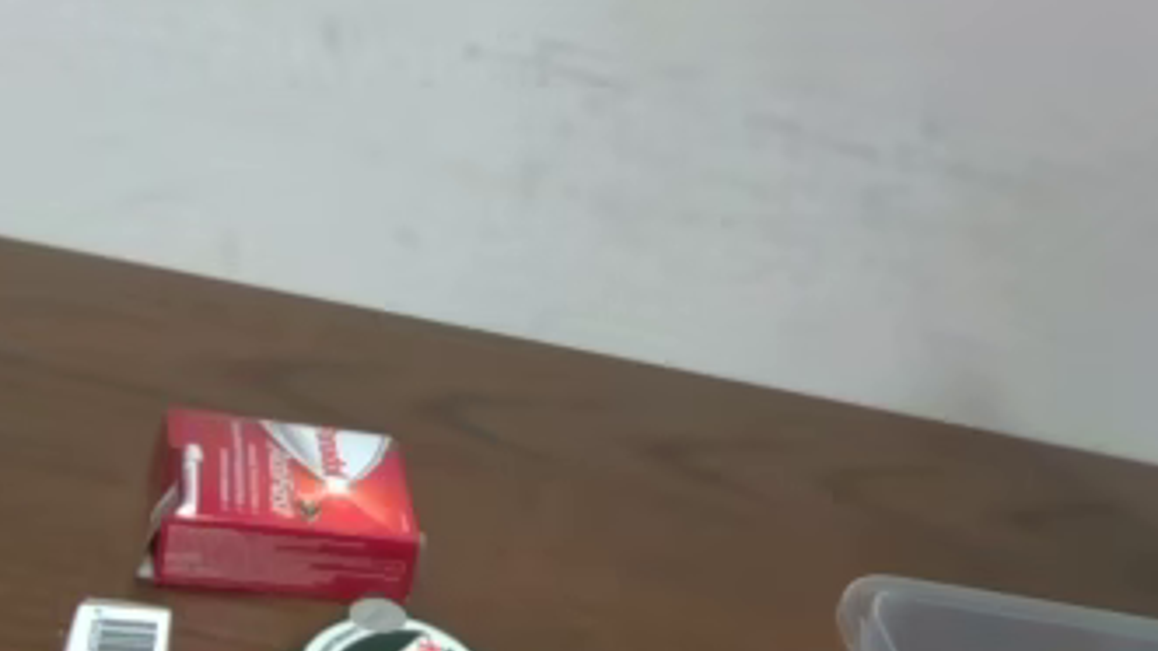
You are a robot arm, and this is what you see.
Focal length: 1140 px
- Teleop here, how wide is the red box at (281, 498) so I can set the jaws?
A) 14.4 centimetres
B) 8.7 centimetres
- B
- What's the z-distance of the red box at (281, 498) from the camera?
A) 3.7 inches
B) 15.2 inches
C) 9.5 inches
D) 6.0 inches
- B
